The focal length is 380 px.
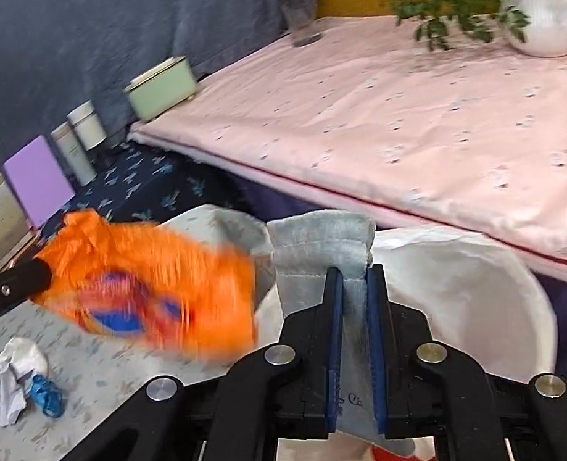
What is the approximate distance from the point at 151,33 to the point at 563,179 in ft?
3.662

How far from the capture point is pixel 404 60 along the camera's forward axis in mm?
631

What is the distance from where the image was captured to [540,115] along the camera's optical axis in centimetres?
35.5

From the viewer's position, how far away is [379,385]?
7.6cm

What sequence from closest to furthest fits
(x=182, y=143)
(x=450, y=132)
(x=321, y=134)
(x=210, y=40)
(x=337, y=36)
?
1. (x=450, y=132)
2. (x=321, y=134)
3. (x=182, y=143)
4. (x=337, y=36)
5. (x=210, y=40)

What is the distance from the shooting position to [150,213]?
85.7 centimetres

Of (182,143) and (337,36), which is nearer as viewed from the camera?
(182,143)

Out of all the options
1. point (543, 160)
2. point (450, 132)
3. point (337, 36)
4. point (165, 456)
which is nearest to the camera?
point (165, 456)

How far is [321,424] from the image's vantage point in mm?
70

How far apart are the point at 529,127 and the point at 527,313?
22.9cm

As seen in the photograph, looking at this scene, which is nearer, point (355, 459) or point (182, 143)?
point (355, 459)

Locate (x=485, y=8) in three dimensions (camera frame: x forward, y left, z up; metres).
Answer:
(0.462, -0.306, 0.346)

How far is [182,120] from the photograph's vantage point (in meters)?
0.816

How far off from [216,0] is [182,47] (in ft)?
0.607

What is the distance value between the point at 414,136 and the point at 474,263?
185mm

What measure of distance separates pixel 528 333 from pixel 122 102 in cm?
114.9

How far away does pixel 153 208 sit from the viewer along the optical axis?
86.0 centimetres

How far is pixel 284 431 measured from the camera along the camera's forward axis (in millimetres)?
72

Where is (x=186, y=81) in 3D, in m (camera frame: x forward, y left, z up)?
(0.961, 0.275, 0.390)

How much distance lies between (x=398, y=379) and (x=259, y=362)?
3.0cm

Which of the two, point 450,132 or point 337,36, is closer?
point 450,132

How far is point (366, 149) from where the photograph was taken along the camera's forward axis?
425 millimetres

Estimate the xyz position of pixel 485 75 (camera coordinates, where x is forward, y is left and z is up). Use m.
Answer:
(0.476, -0.295, 0.228)
